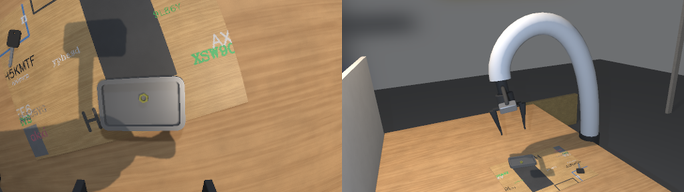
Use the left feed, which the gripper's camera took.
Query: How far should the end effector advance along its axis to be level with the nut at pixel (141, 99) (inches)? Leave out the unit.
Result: 4
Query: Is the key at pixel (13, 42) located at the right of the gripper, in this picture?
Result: No
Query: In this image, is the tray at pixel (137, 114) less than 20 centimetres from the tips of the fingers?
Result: Yes
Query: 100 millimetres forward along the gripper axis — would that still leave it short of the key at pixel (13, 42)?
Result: Yes
